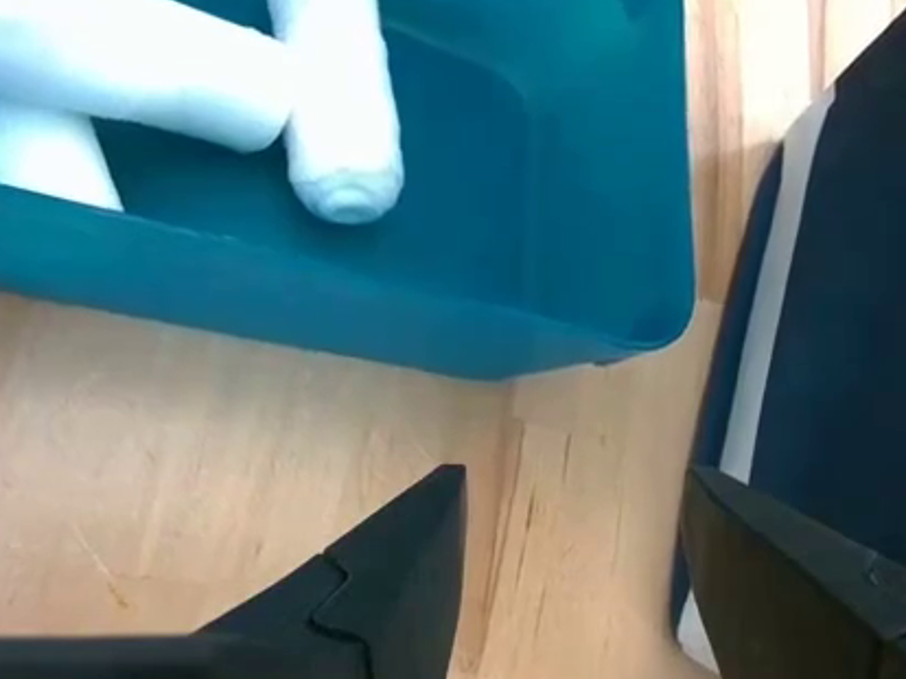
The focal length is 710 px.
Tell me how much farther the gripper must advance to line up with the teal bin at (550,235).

Close to 13.1 centimeters.

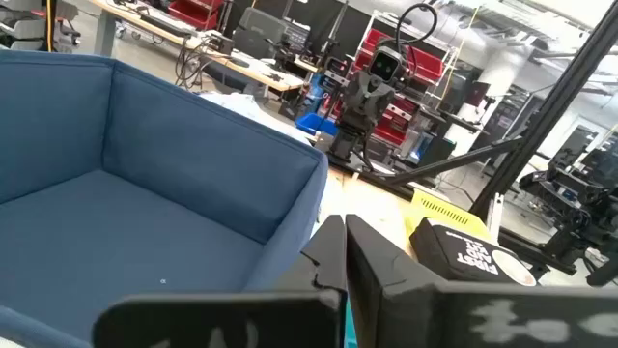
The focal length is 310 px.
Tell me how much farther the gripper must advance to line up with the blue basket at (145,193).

Close to 24.2 centimeters.

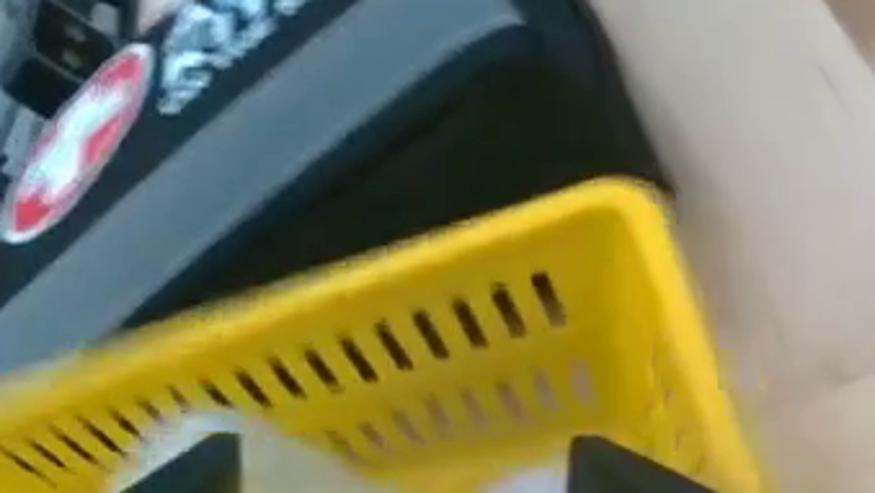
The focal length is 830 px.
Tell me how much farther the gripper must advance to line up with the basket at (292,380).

Close to 5.7 centimeters.

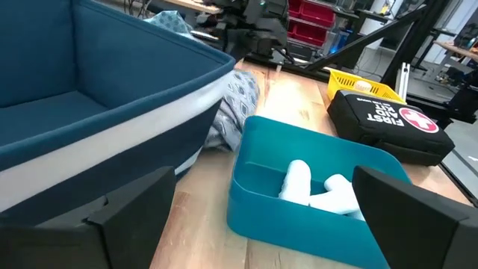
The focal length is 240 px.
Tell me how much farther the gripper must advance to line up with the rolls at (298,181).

Close to 13.7 centimeters.

